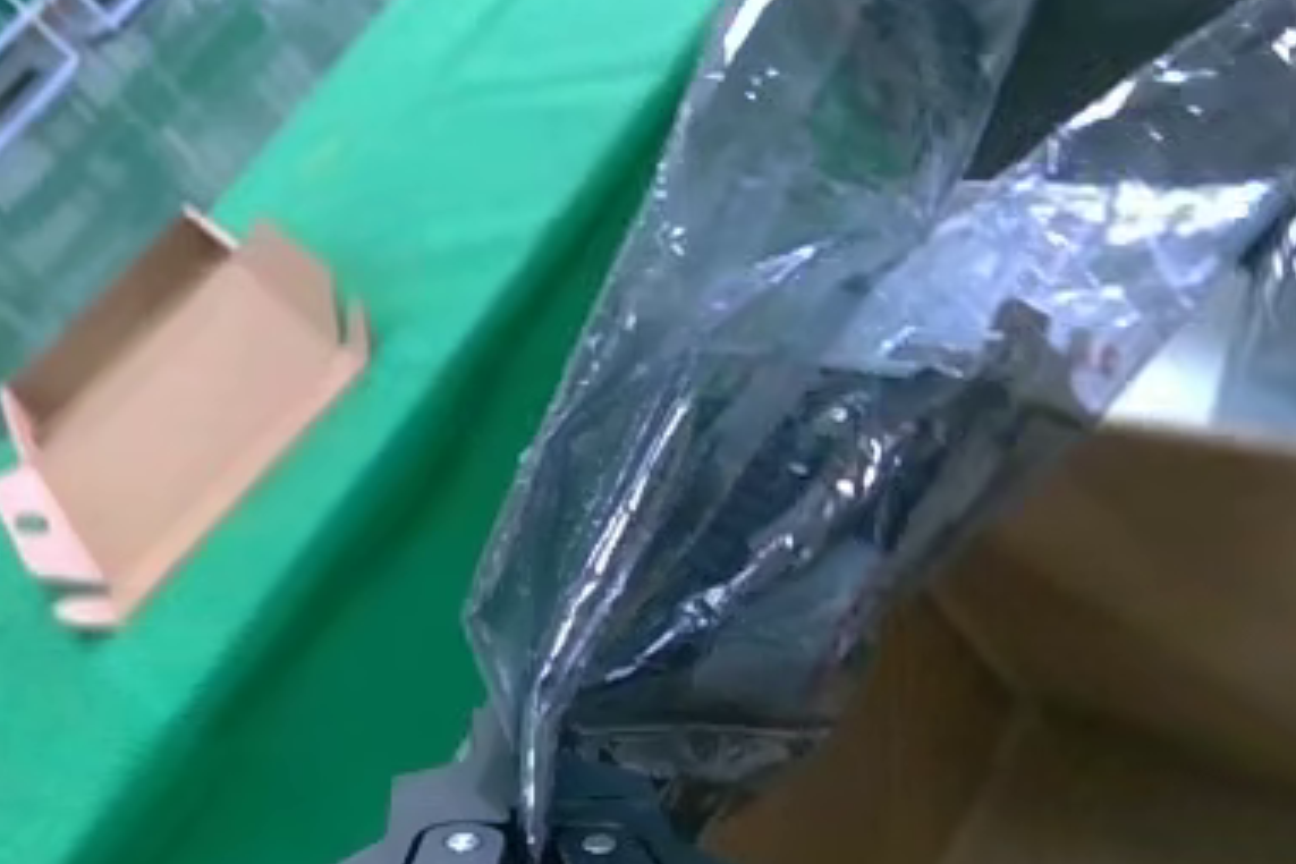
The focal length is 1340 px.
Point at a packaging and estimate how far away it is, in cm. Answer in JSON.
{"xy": [168, 399], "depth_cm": 103.9}
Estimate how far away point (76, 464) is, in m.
1.05
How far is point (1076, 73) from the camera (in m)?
0.46
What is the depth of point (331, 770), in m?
0.79
